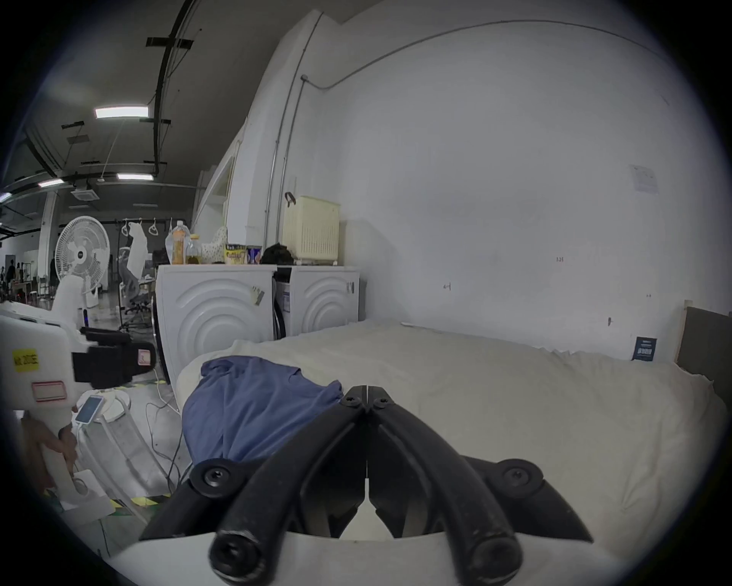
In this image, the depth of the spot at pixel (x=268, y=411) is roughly 39.7 cm.
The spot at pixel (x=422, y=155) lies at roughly 126.3 cm from the camera.
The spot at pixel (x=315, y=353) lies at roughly 77.3 cm from the camera.
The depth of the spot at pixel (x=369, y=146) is 155.4 cm.
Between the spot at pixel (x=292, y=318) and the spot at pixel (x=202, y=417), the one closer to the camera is the spot at pixel (x=202, y=417).
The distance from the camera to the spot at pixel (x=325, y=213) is 150.8 cm.
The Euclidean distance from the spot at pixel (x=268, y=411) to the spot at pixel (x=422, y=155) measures 159.9 cm.
